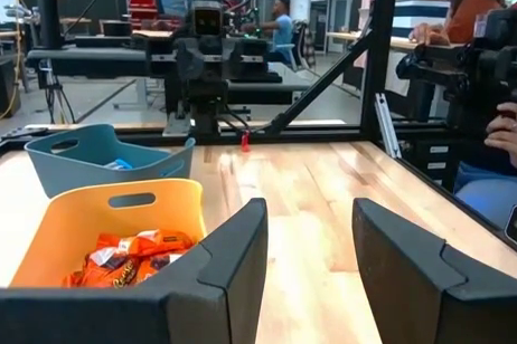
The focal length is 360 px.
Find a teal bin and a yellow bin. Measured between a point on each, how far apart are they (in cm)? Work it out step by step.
Teal bin: pixel (72, 173), depth ≈ 44.5 cm
Yellow bin: pixel (82, 215), depth ≈ 36.3 cm
Difference across the image ≈ 6.8 cm
Depth difference = 44.5 − 36.3 = 8.2 cm
Total distance = √(difference across the image² + depth difference²) = √(6.8² + 8.2²) = 10.7 cm
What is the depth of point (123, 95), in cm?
478.1
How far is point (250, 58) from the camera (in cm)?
58.2
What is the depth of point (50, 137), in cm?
52.1
